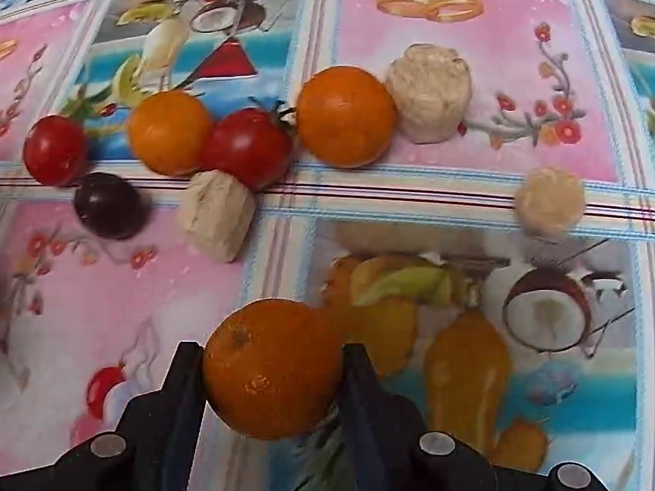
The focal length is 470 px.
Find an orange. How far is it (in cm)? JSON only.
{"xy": [275, 356], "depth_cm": 10.3}
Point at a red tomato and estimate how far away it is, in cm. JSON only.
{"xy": [53, 152], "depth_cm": 18.7}
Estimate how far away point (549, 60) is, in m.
0.176
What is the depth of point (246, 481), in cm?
13.6
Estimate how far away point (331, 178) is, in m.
0.175
